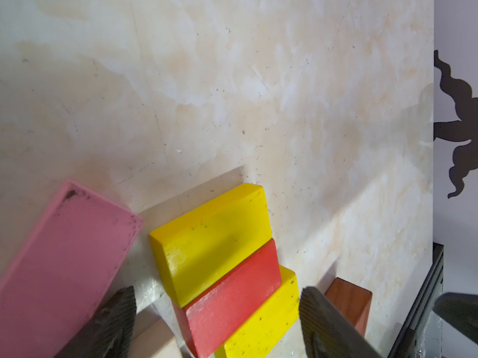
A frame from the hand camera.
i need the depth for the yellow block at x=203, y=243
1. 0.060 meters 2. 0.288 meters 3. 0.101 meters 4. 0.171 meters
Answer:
3
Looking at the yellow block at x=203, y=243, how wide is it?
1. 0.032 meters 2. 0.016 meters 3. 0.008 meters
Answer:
1
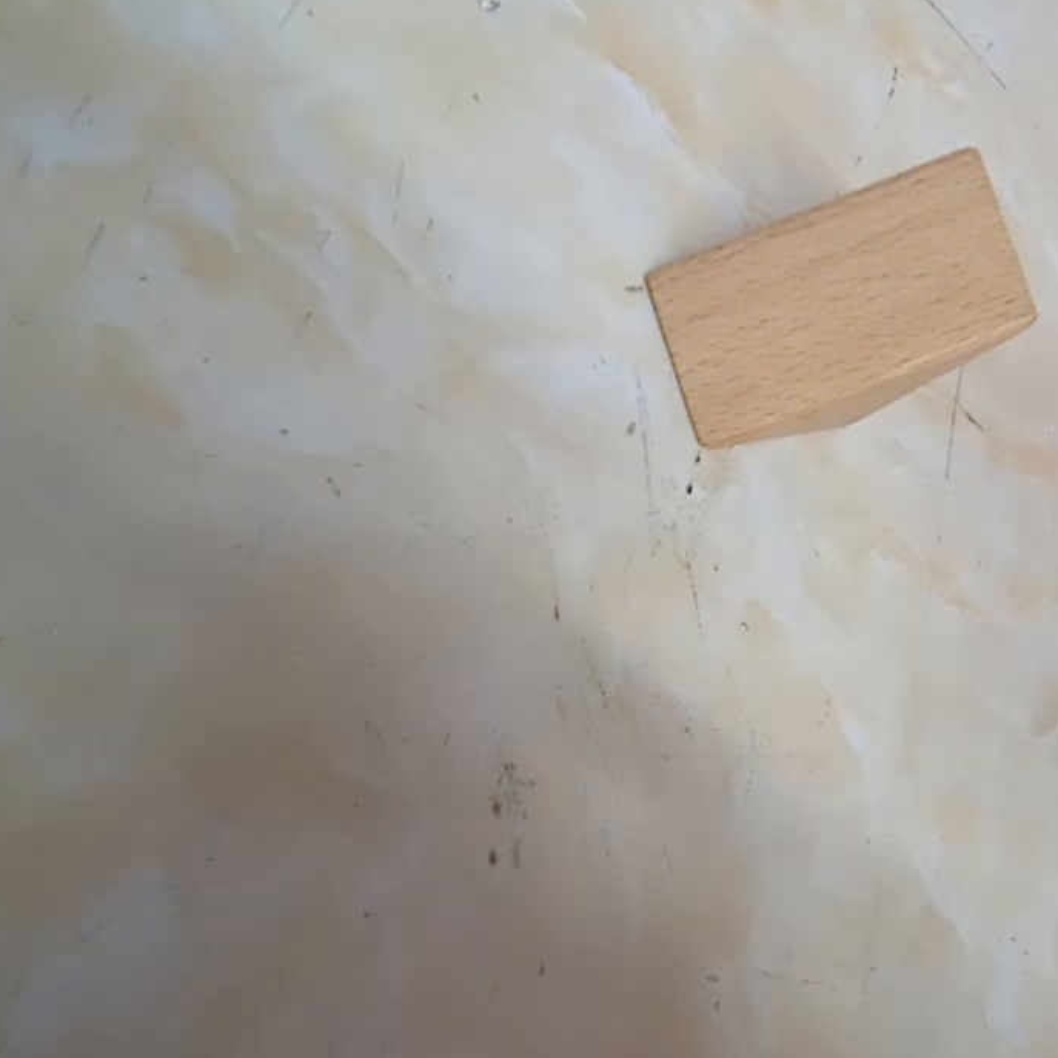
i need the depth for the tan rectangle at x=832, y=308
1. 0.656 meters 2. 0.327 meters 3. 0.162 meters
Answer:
3
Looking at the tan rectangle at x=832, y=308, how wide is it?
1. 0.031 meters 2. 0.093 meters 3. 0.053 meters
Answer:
1
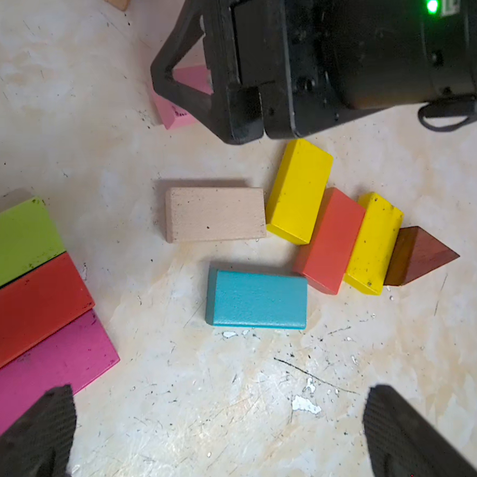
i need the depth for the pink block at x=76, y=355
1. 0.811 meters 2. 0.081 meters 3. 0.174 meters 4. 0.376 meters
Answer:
3
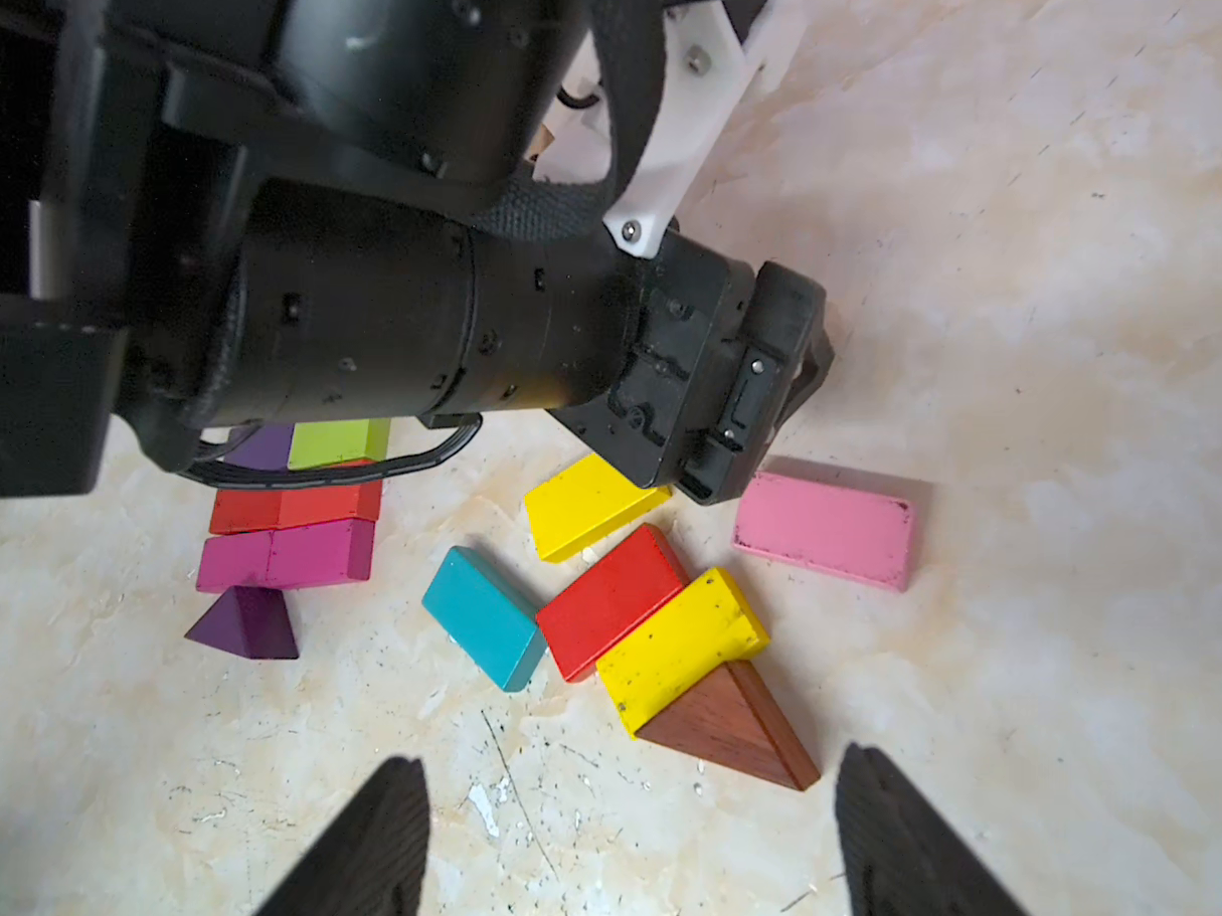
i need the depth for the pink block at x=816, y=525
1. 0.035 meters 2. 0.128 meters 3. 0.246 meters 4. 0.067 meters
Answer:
3
